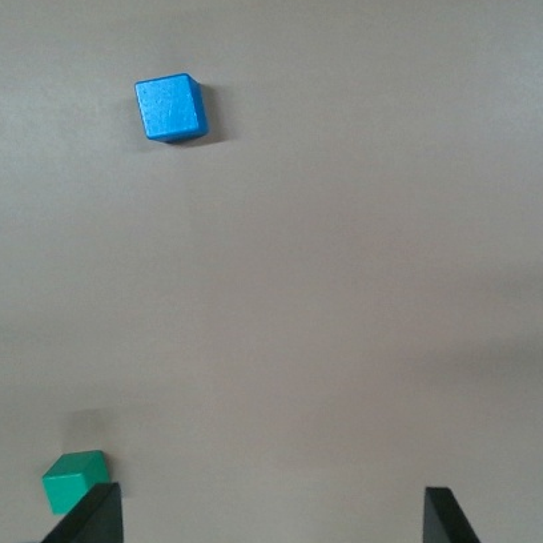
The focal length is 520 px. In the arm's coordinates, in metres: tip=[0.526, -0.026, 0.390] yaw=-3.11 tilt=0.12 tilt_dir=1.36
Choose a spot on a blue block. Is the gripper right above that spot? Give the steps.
Blue block: at (168, 100)
Spot straight below the gripper: (309, 282)
Error right in the image ≈ -0.123 m
Error up in the image ≈ 0.175 m
Image right, in the arm's axes = (cos(yaw), sin(yaw)) = (cos(-3.11), sin(-3.11)) = (-1.000, -0.032)
Image up, in the arm's axes = (-sin(yaw), cos(yaw)) = (0.032, -1.000)
Move = error right × image right + error up × image up = -0.123 × (-1.000, -0.032) + 0.175 × (0.032, -1.000) = (0.129, -0.171) m
Goal = tip + move = (0.526, -0.026) + (0.129, -0.171) = (0.655, -0.197) m
Distance to move = √(0.129² + (-0.171)²) = 0.214 m
Lined up (within 0.02 m)? 0.214 ≥ 0.02, so no
